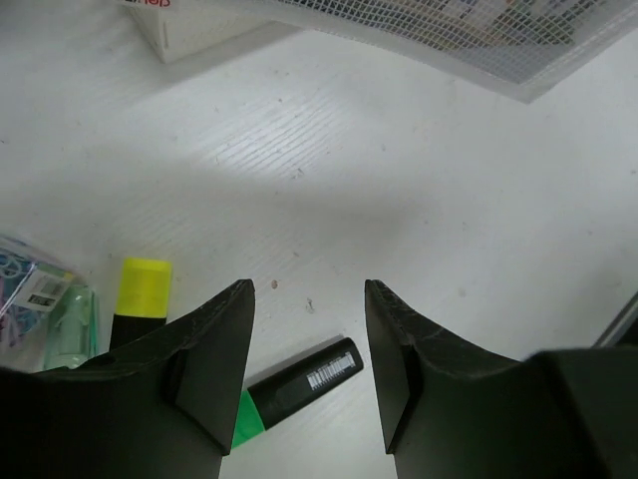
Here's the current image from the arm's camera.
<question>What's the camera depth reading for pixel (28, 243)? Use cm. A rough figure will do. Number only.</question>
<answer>21</answer>
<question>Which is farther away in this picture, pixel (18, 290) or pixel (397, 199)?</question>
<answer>pixel (397, 199)</answer>
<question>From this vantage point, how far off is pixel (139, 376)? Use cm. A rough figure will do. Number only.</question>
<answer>6</answer>
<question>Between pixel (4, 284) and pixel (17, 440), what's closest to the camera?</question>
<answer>pixel (17, 440)</answer>
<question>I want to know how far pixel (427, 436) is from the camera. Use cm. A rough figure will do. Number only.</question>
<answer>6</answer>
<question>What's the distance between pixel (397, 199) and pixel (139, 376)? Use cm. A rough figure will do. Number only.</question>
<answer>25</answer>
